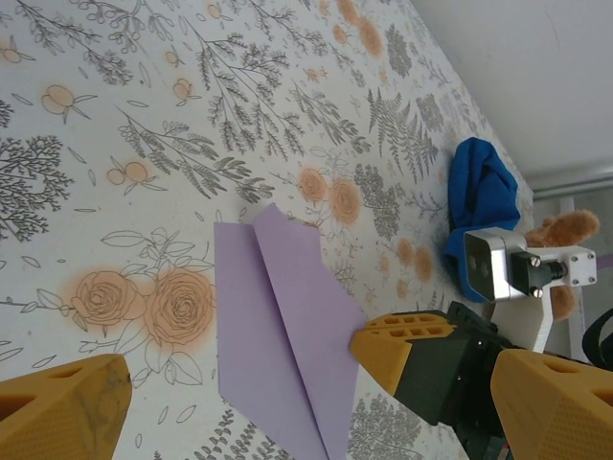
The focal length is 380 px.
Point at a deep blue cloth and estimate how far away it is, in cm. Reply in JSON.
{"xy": [482, 186], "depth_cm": 46.5}
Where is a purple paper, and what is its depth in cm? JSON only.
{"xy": [322, 318], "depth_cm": 26.2}
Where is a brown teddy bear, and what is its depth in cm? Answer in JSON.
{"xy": [569, 229], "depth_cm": 55.4}
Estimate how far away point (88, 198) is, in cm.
18.3
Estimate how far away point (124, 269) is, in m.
0.191
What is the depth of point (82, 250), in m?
0.178
